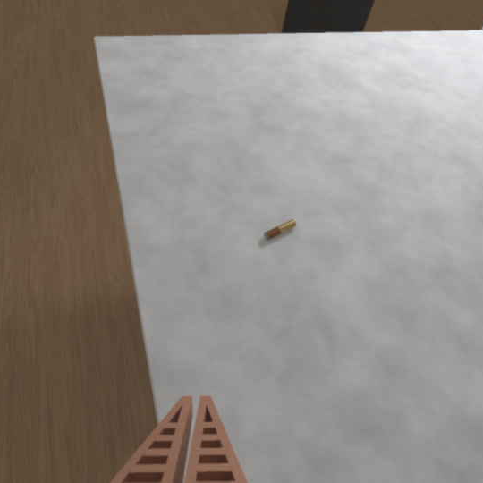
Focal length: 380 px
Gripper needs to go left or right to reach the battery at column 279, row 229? right
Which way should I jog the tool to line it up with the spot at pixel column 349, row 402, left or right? right
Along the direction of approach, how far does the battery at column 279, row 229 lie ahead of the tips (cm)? 33.1 cm
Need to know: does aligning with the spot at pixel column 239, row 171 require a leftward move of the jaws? nope
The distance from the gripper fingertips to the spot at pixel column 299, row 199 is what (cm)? 40.5 cm
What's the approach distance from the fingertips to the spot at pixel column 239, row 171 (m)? 0.412 m
